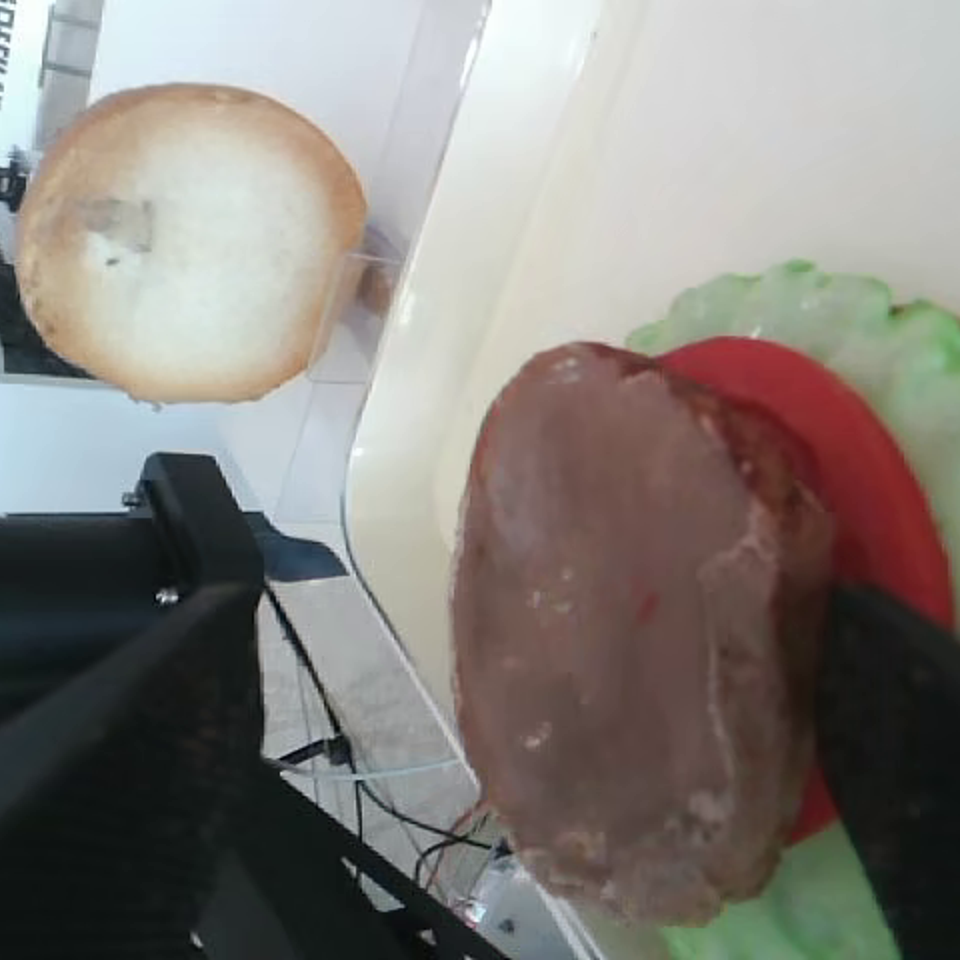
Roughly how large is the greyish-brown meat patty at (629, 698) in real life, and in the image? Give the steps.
True size ≈ 6.9 cm
Opposite edges: (609, 907), (661, 370)
Size in the image = √((661 − 609)² + (907 − 370)²) = 540 px
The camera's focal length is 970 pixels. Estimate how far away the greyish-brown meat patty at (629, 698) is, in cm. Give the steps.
Distance from the camera = focal length × true size ÷ size in the image = 970 × 6.9 ÷ 540 = 12.4 cm
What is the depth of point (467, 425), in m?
0.27
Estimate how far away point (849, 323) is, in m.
0.15
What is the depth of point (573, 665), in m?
0.13
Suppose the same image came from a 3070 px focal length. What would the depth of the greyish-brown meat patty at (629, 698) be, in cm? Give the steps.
Distance from the camera = focal length × true size ÷ size in the image = 3070 × 6.9 ÷ 540 = 39.2 cm
